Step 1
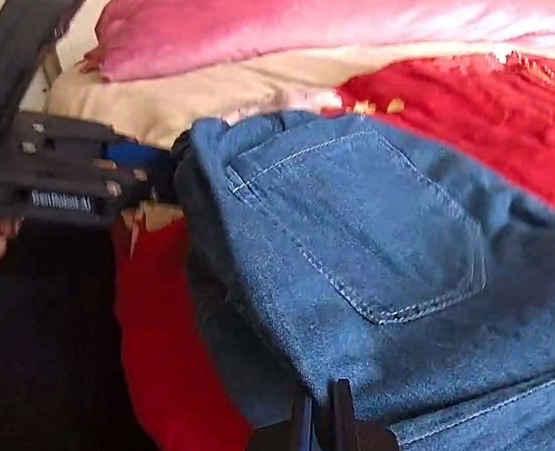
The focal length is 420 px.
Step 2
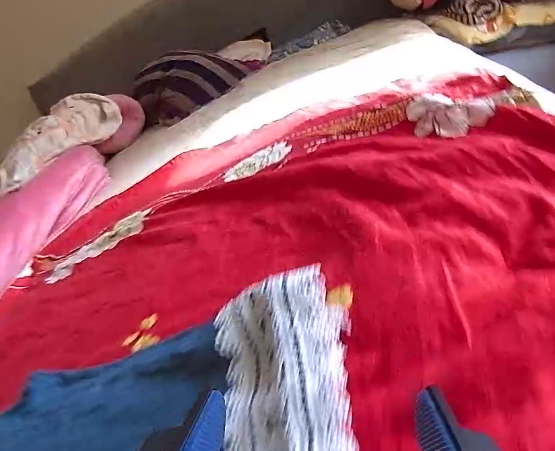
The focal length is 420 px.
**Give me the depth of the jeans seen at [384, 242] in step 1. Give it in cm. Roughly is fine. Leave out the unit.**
19

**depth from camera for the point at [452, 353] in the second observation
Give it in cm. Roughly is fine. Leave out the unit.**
17

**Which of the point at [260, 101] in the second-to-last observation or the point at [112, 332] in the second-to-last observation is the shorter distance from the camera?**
point at [112, 332] in the second-to-last observation

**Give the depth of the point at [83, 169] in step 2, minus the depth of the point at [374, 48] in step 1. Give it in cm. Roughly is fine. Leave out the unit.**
41

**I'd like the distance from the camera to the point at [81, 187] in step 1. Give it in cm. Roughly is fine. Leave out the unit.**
19

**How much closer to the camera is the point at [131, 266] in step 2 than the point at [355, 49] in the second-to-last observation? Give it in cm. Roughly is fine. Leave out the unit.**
23

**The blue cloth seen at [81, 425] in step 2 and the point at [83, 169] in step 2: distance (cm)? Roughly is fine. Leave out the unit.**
99

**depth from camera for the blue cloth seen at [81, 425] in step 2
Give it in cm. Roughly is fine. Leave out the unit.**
24

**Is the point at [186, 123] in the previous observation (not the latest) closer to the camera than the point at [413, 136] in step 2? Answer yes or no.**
No

